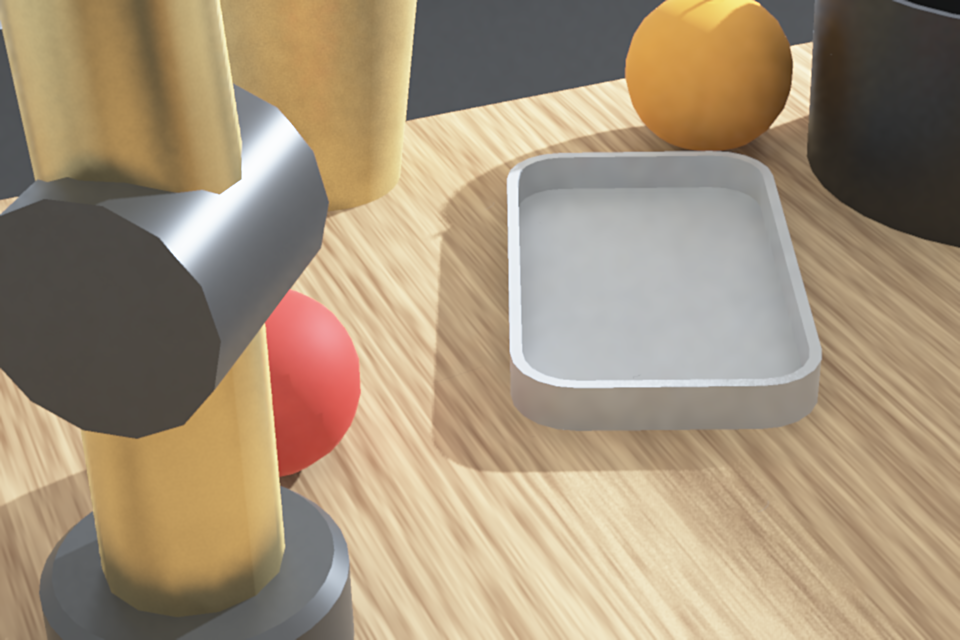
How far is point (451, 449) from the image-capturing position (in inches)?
24.50

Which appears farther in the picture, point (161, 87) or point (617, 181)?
point (617, 181)

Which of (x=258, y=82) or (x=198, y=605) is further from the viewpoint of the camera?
(x=258, y=82)

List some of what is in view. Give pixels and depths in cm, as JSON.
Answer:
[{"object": "tray", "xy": [655, 294], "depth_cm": 70.0}]

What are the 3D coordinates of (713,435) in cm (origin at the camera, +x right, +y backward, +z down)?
(7.8, -62.7, 3.9)

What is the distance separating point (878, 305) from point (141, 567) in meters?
0.321

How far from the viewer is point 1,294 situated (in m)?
0.444

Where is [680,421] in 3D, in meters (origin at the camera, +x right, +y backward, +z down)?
(0.067, -0.628, 0.034)

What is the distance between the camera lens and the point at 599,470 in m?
0.611

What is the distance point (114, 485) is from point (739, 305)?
28.8 cm

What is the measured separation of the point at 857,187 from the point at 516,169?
0.452ft

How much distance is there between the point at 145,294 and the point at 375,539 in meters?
0.174

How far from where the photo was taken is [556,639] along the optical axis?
1.775 feet

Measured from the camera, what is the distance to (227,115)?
0.444 metres

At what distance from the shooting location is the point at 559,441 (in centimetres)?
62.5

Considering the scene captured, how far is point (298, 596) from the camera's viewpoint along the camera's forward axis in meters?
0.505

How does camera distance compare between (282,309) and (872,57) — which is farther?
(872,57)

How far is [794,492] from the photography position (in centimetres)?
59.9
